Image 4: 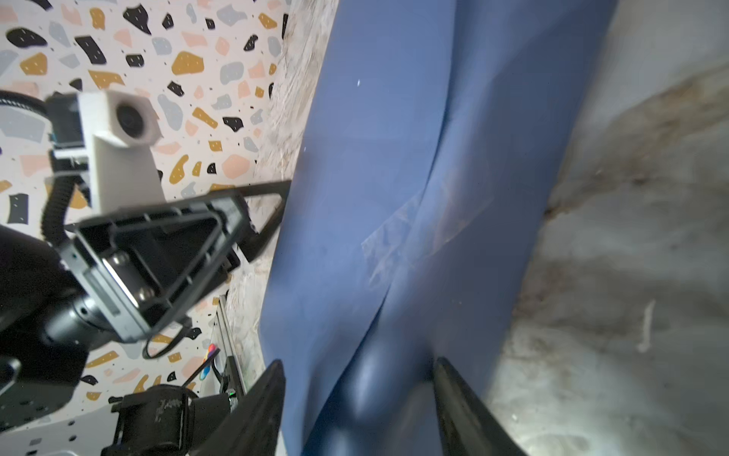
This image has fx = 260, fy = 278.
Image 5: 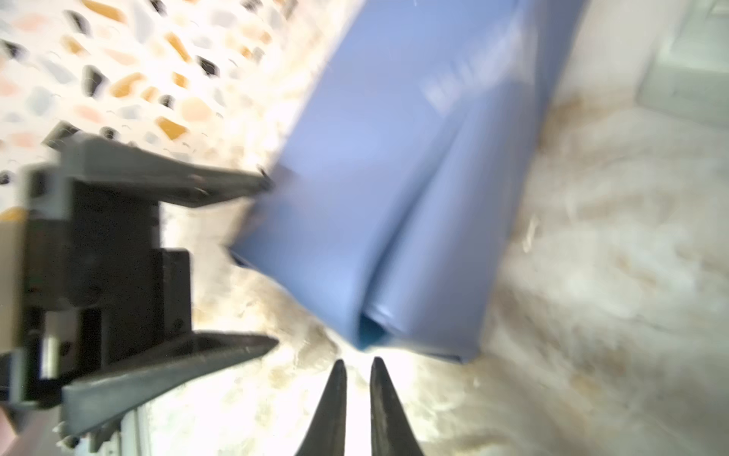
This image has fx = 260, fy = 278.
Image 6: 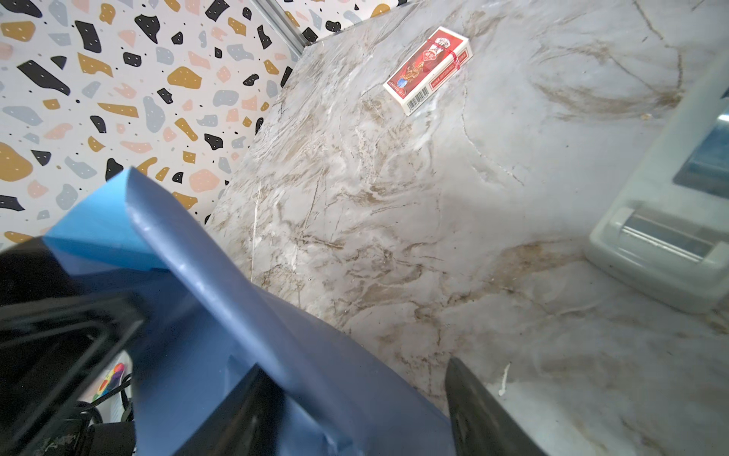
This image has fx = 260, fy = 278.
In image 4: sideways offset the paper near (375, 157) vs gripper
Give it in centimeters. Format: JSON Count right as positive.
{"right_cm": 0.8}
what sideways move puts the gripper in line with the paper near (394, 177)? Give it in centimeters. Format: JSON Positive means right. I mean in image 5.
{"right_cm": 1.5}
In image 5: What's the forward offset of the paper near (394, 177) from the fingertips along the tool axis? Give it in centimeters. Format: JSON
{"result_cm": 3.4}
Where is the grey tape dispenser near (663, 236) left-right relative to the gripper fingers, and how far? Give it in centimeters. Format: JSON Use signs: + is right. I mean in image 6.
{"right_cm": 13.4}
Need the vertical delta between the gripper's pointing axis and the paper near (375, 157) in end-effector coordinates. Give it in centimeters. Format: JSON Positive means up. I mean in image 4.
{"up_cm": 6.4}
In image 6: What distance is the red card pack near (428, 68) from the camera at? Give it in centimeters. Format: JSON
{"result_cm": 28.5}
